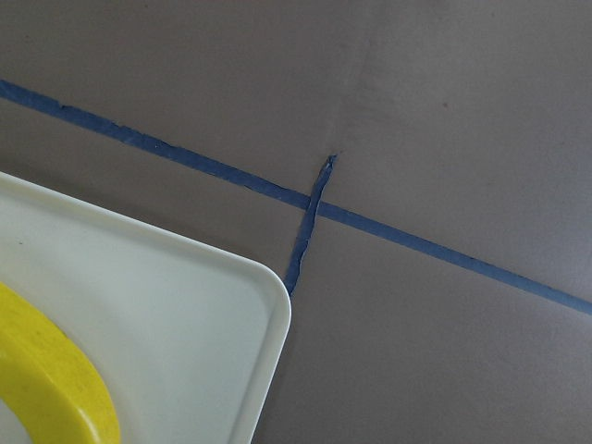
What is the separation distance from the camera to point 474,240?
1.112ft

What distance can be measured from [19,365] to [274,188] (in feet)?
0.57

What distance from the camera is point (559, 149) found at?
0.37 metres

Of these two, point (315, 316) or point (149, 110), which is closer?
point (149, 110)

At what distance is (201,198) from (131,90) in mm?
78

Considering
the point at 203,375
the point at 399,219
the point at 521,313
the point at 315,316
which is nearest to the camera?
the point at 203,375

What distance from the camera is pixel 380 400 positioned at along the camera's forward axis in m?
0.31

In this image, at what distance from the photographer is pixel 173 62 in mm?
274

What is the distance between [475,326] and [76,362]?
280mm

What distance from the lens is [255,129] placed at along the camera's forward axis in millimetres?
289

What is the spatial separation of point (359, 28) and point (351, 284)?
18.7cm

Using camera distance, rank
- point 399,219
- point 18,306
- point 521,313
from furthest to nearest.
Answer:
point 521,313 > point 399,219 > point 18,306

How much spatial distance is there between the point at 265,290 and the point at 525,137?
0.25 meters

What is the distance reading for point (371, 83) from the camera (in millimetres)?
316

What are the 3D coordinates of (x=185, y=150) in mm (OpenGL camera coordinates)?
(-71, 47, -274)

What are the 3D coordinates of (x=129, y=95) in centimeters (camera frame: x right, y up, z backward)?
(-10.3, 7.9, -26.5)

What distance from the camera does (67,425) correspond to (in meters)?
0.22

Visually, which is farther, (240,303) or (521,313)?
(521,313)

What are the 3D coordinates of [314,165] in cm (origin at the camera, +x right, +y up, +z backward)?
(1.3, 4.1, -30.0)

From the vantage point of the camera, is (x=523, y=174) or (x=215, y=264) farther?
(x=523, y=174)

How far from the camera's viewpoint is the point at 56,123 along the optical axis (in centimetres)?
25.2

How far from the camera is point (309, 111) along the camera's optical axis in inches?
11.84

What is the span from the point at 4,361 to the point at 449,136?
0.32 metres
